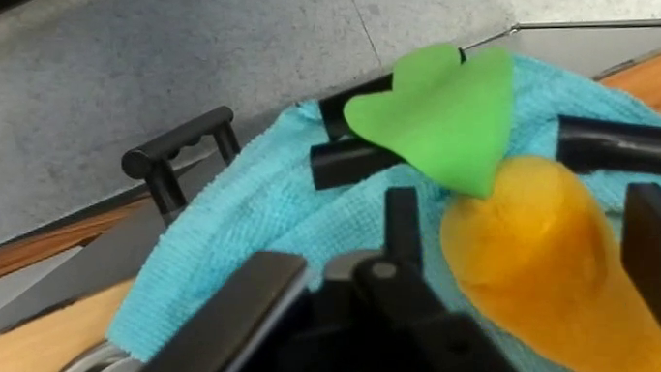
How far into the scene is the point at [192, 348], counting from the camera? 102 millimeters
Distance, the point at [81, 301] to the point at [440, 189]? 119 millimeters
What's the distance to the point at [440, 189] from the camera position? 195 millimeters
